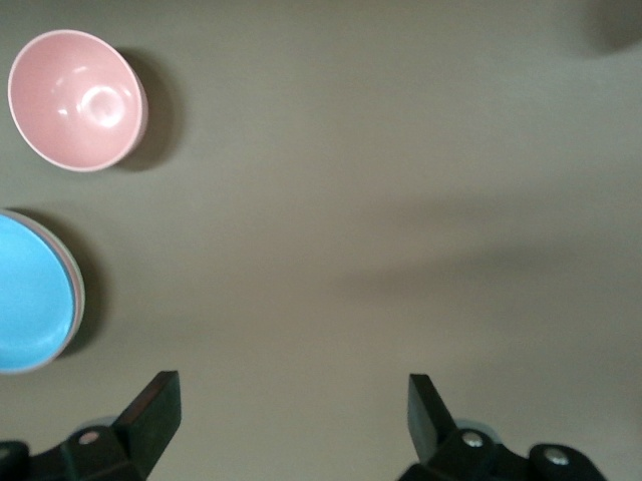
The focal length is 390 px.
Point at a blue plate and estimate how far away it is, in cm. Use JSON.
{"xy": [36, 286], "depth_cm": 47.0}
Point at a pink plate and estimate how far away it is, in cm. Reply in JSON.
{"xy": [76, 95], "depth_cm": 42.5}
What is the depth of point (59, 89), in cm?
41.7
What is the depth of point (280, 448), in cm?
52.8
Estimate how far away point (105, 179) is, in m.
0.46
